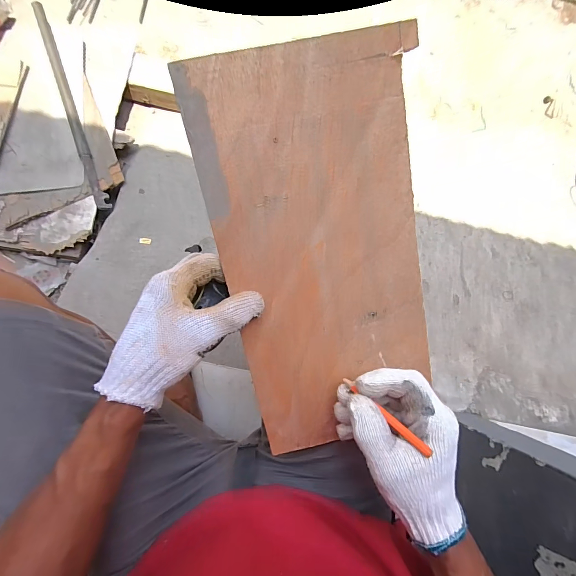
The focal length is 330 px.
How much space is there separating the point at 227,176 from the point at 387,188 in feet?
0.473

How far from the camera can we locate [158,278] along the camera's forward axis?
0.287 m

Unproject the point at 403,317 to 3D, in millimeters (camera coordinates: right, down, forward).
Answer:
(118, 30, 333)

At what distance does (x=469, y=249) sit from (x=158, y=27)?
1.196 metres

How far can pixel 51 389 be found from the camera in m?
0.274

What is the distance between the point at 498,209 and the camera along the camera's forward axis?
1133 millimetres

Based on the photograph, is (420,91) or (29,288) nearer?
(29,288)

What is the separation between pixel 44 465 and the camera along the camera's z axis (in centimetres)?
27.2

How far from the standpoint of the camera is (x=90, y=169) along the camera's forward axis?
846mm

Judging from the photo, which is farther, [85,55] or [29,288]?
[85,55]

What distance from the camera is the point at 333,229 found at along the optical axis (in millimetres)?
303

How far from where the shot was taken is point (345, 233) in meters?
0.305

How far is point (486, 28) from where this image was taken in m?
1.206

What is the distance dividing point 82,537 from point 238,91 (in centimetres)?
37.3

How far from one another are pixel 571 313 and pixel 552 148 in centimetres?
62.2

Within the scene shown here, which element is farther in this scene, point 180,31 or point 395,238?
point 180,31

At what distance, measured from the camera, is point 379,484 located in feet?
0.901

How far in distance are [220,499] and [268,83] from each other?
409mm

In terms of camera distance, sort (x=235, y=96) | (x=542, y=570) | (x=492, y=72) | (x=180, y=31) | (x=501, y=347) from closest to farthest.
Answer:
(x=235, y=96)
(x=542, y=570)
(x=501, y=347)
(x=180, y=31)
(x=492, y=72)

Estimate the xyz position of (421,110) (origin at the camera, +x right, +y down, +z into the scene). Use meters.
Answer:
(0.471, -0.627, 1.151)

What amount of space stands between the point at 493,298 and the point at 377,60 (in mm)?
827

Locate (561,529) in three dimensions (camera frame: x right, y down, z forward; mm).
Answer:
(341, 301, 406)

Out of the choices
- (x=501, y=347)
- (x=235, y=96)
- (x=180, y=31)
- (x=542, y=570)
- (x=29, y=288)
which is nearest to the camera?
(x=235, y=96)
